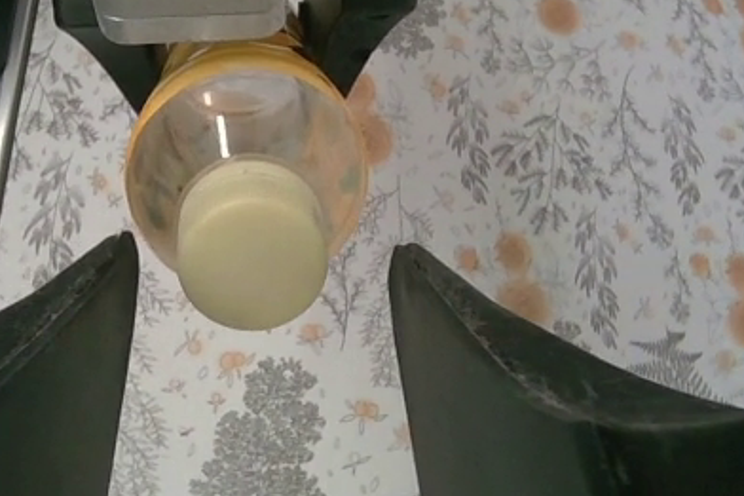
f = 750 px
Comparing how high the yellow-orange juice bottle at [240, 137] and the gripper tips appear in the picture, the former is higher.
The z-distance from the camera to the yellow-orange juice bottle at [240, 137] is 0.17 m.
